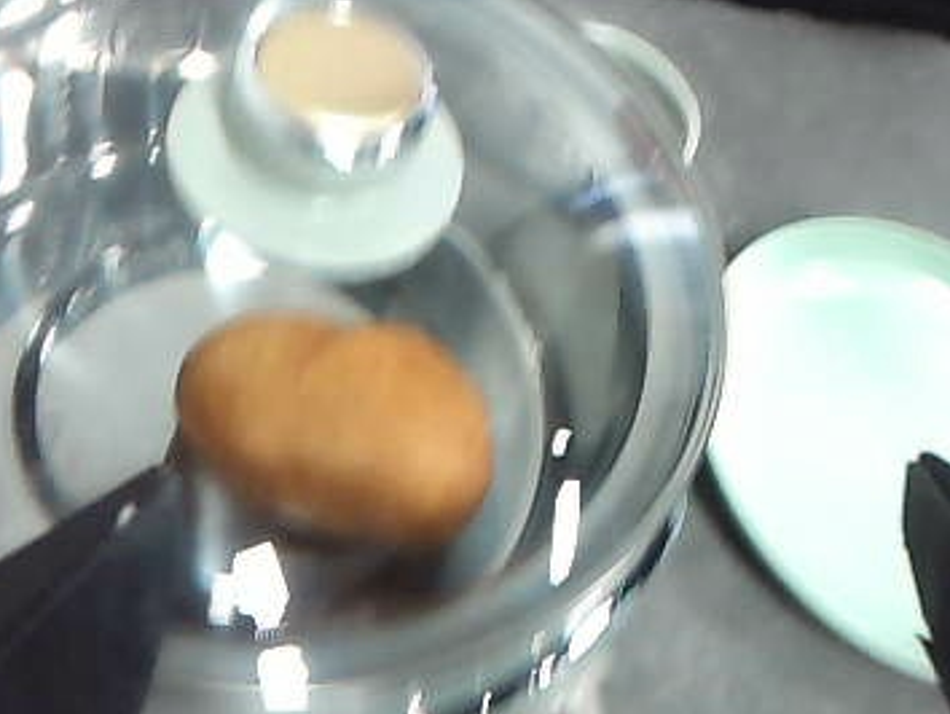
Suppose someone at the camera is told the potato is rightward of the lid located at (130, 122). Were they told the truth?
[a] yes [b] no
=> a
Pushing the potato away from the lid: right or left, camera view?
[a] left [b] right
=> b
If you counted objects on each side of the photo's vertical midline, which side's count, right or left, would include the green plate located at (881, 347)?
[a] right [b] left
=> a
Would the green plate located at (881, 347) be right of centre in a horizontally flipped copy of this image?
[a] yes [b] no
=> b
